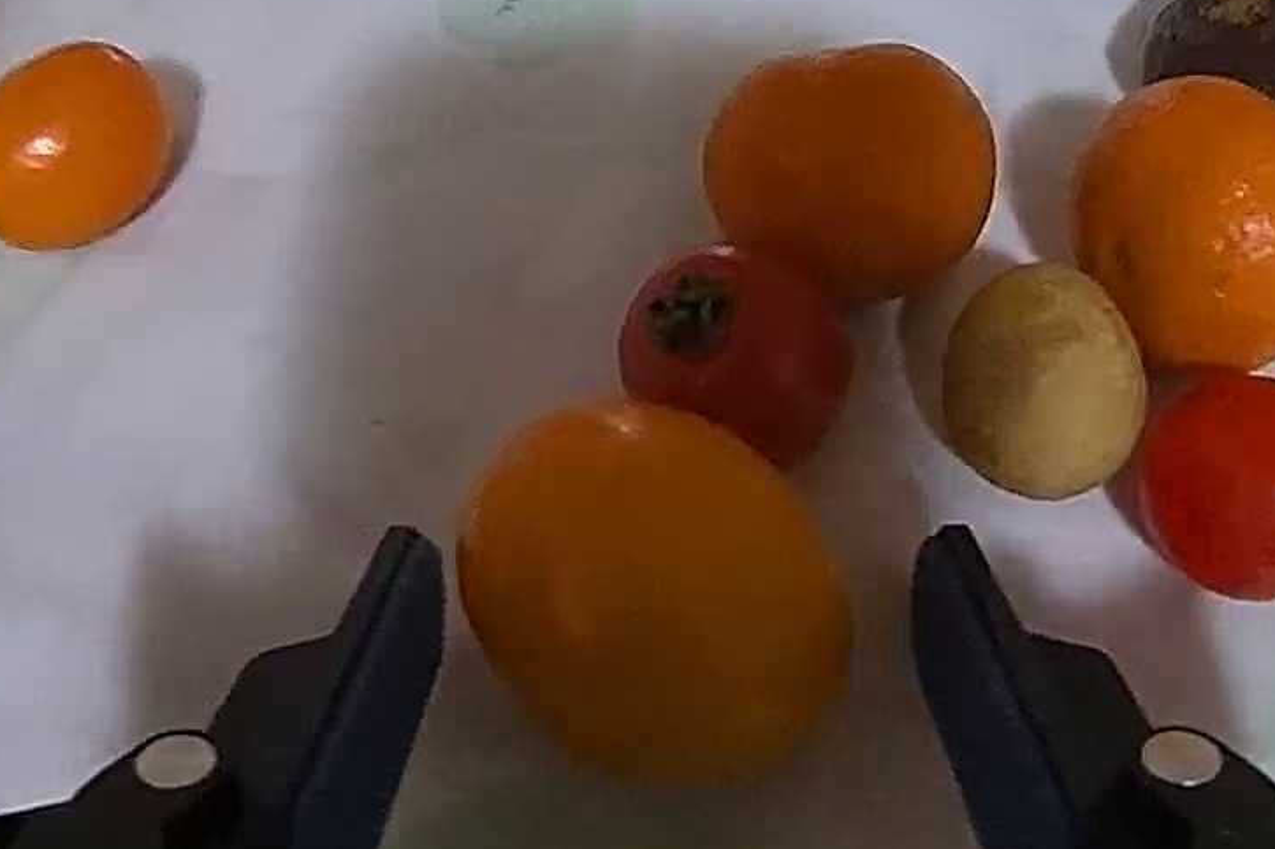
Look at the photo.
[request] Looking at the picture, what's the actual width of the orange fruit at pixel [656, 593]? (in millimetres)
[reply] approx. 42 mm
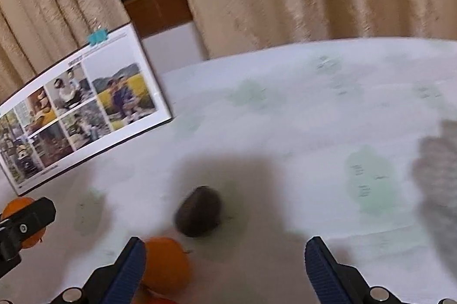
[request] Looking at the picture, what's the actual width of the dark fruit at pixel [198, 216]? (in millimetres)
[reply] approx. 40 mm
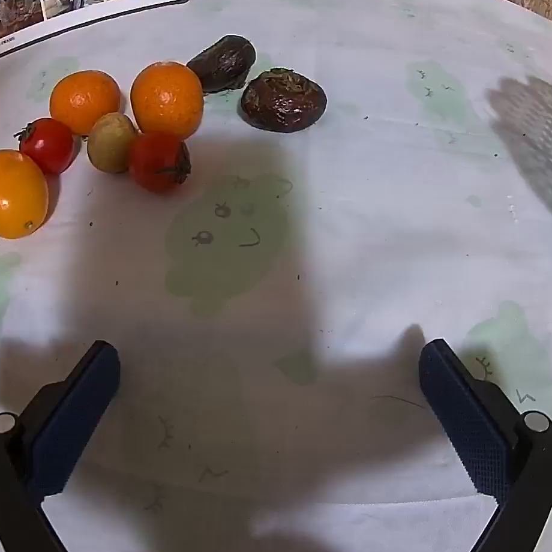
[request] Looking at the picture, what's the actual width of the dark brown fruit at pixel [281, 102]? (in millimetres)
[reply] approx. 38 mm
